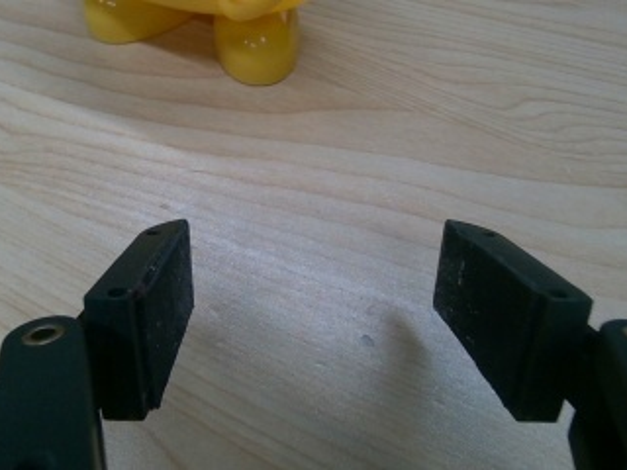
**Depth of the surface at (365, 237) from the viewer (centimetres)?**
12.9 centimetres

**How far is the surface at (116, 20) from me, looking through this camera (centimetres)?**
15.5 centimetres

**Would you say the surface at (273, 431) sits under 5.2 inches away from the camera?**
Yes

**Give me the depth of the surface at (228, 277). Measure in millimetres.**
119 millimetres

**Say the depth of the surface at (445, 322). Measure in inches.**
4.7 inches

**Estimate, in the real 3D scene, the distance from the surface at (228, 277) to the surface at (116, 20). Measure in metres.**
0.112 metres

